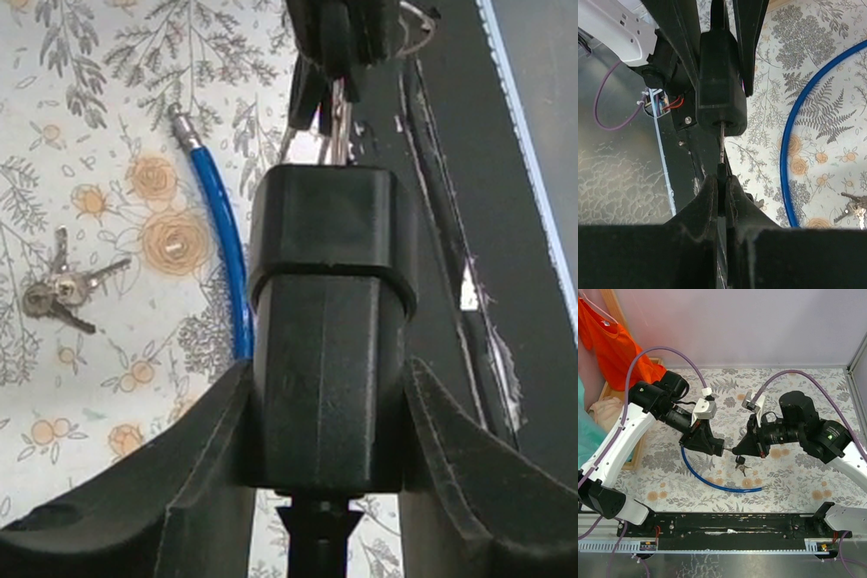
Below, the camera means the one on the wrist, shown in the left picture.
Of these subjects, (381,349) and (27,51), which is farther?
(27,51)

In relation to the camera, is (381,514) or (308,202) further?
(381,514)

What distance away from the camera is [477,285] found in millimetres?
466

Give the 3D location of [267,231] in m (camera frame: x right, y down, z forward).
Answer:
(-0.003, -0.008, 0.111)

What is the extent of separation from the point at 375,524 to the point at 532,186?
240mm

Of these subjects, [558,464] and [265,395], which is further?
[558,464]

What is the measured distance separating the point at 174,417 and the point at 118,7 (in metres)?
0.26

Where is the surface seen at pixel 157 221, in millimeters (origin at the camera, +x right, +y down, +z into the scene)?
(-77, -40, 446)

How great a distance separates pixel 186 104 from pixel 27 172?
10.2 cm

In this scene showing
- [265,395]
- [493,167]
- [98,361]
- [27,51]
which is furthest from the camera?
[493,167]

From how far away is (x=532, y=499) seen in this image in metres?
0.08

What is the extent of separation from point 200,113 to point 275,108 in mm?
47

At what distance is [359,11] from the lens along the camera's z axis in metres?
0.13

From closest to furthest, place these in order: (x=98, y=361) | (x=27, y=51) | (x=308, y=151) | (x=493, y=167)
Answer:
(x=308, y=151) → (x=98, y=361) → (x=27, y=51) → (x=493, y=167)

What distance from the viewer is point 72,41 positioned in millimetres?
460

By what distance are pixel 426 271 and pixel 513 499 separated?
0.39 metres

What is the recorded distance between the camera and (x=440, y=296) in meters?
0.46

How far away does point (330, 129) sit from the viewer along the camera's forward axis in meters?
0.14

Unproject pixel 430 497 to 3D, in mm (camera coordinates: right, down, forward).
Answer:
(17, 25, 88)

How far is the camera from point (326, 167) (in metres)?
0.11

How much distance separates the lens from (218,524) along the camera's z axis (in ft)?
0.30

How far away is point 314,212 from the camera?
0.360 feet

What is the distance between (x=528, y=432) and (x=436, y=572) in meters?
0.40
